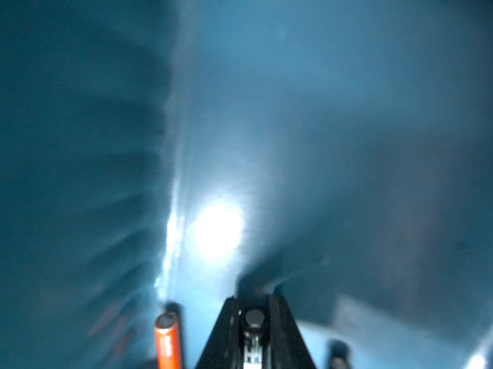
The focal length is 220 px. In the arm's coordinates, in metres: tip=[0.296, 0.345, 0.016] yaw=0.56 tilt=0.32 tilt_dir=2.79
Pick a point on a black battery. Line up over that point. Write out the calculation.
Black battery: pixel (253, 320)
Going straight down, the gripper lands at: (255, 313)
Offset right in the image ~ 0.000 m
Offset up in the image ~ 0.006 m (measured in the arm's xy plane; from this camera angle, the point appears below the landing spot)
Image right, in the arm's axes = (cos(yaw), sin(yaw)) = (cos(0.56), sin(0.56)) = (0.847, 0.531)
Image up, in the arm's axes = (-sin(yaw), cos(yaw)) = (-0.531, 0.847)
Move = offset right * image right + offset up * image up = 0.000 * (0.847, 0.531) + 0.006 * (-0.531, 0.847) = (-0.003, 0.005) m
Target = tip + move = (0.296, 0.345) + (-0.003, 0.005) = (0.293, 0.350) m
Distance to move = sqrt((-0.003)**2 + 0.005**2) = 0.006 m
Lined up before the move (within 0.02 m)? 0.006 < 0.02, so yes
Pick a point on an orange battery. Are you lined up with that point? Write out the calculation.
Orange battery: pixel (168, 346)
Going straight down, the gripper lands at: (255, 313)
Offset right in the image ~ -0.036 m
Offset up in the image ~ -0.014 m
Image right, in the arm's axes = (cos(yaw), sin(yaw)) = (cos(0.56), sin(0.56)) = (0.847, 0.531)
Image up, in the arm's axes = (-sin(yaw), cos(yaw)) = (-0.531, 0.847)
Move = offset right * image right + offset up * image up = -0.036 * (0.847, 0.531) + (-0.014) * (-0.531, 0.847) = (-0.023, -0.031) m
Target = tip + move = (0.296, 0.345) + (-0.023, -0.031) = (0.273, 0.314) m
Distance to move = sqrt((-0.023)**2 + (-0.031)**2) = 0.039 m
Lined up (within 0.02 m)? 0.039 >= 0.02, so no
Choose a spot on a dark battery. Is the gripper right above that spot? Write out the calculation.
Dark battery: pixel (339, 368)
Going straight down, the gripper lands at: (255, 313)
Offset right in the image ~ 0.035 m
Offset up in the image ~ -0.020 m
Image right, in the arm's axes = (cos(yaw), sin(yaw)) = (cos(0.56), sin(0.56)) = (0.847, 0.531)
Image up, in the arm's axes = (-sin(yaw), cos(yaw)) = (-0.531, 0.847)
Move = offset right * image right + offset up * image up = 0.035 * (0.847, 0.531) + (-0.020) * (-0.531, 0.847) = (0.040, 0.002) m
Target = tip + move = (0.296, 0.345) + (0.040, 0.002) = (0.336, 0.347) m
Distance to move = sqrt(0.040**2 + 0.002**2) = 0.040 m
Lined up (within 0.02 m)? 0.040 >= 0.02, so no
